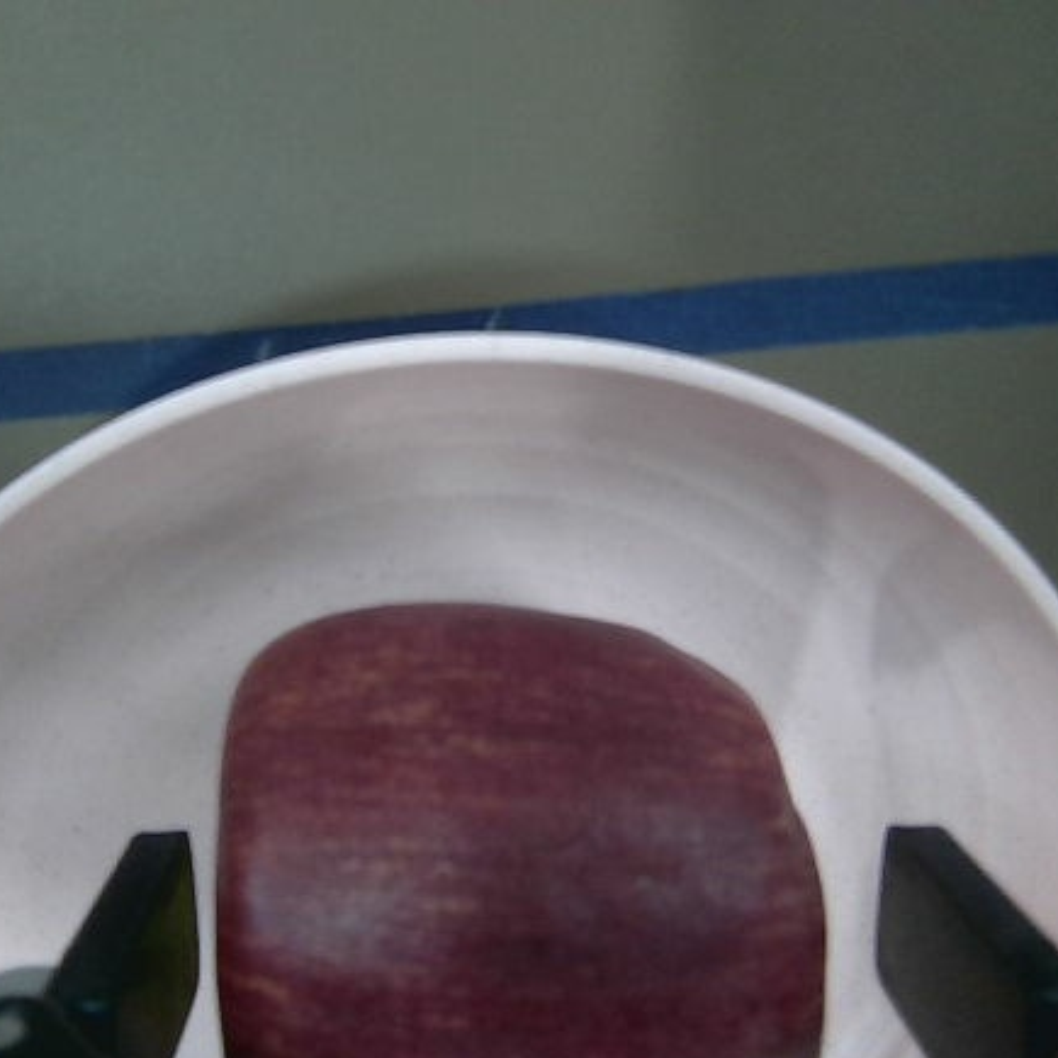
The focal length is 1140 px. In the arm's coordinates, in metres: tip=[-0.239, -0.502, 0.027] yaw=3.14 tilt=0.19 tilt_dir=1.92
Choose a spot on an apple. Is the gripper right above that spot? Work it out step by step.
Apple: at (521, 930)
Going straight down, the gripper lands at: (514, 750)
Offset right in the image ≈ -0.007 m
Offset up in the image ≈ 0.024 m, after correcting for the viewing angle (in raw pixels, the point is below the landing spot)
Image right, in the arm's axes = (cos(yaw), sin(yaw)) = (cos(3.14), sin(3.14)) = (-1.000, 0.002)
Image up, in the arm's axes = (-sin(yaw), cos(yaw)) = (-0.002, -1.000)
Move = offset right · image right + offset up · image up = -0.007 · (-1.000, 0.002) + 0.024 · (-0.002, -1.000) = (0.007, -0.024) m
New position = tip + move = (-0.239, -0.502) + (0.007, -0.024) = (-0.232, -0.526) m
Distance to move = √(0.007² + (-0.024)²) = 0.025 m
Lined up (within 0.02 m)? 0.025 ≥ 0.02, so no
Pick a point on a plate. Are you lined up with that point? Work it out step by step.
Plate: at (25, 716)
Going straight down, the gripper lands at: (514, 750)
Offset right in the image ≈ -0.074 m
Offset up in the image ≈ 0.015 m
Image right, in the arm's axes = (cos(yaw), sin(yaw)) = (cos(3.14), sin(3.14)) = (-1.000, 0.002)
Image up, in the arm's axes = (-sin(yaw), cos(yaw)) = (-0.002, -1.000)
Move = offset right · image right + offset up · image up = -0.074 · (-1.000, 0.002) + 0.015 · (-0.002, -1.000) = (0.074, -0.015) m
New position = tip + move = (-0.239, -0.502) + (0.074, -0.015) = (-0.165, -0.517) m
Distance to move = √(0.074² + (-0.015)²) = 0.076 m
Lined up (within 0.02 m)? 0.076 ≥ 0.02, so no
